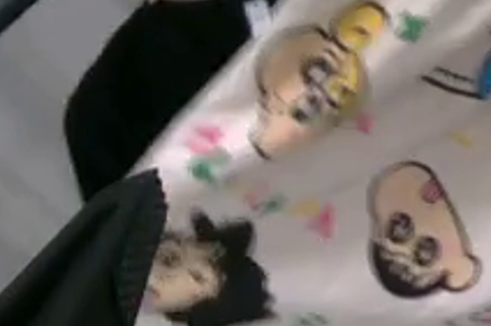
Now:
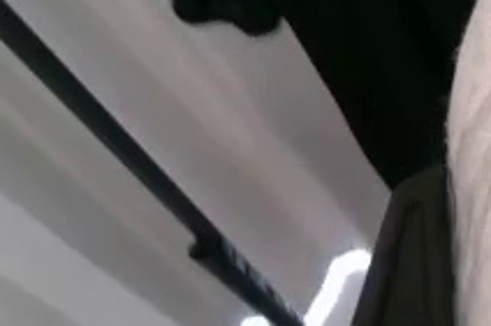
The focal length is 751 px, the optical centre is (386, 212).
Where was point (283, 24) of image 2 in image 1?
hidden
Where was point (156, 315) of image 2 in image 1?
out of view
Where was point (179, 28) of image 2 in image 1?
hidden
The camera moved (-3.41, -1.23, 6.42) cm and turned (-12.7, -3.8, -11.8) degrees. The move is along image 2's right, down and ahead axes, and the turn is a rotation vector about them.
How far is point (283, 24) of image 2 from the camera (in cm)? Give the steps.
Match in image 1: hidden, so can't triangulate
Estimated depth: about 79.3 cm
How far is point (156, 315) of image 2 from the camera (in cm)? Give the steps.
Match in image 1: out of view, so can't triangulate
Estimated depth: about 138.8 cm
